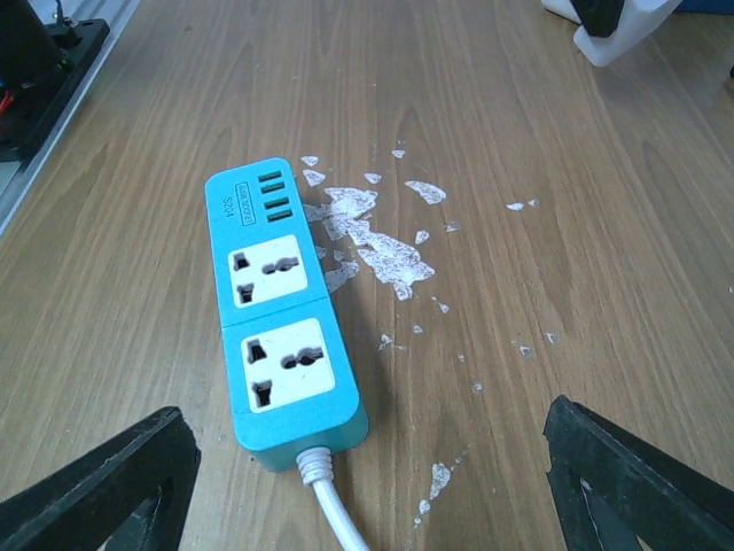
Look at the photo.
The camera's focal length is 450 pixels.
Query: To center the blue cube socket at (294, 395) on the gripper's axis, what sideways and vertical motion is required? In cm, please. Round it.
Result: Move the gripper 3 cm left and 4 cm down.
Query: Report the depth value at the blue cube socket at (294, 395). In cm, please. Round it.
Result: Roughly 17 cm.
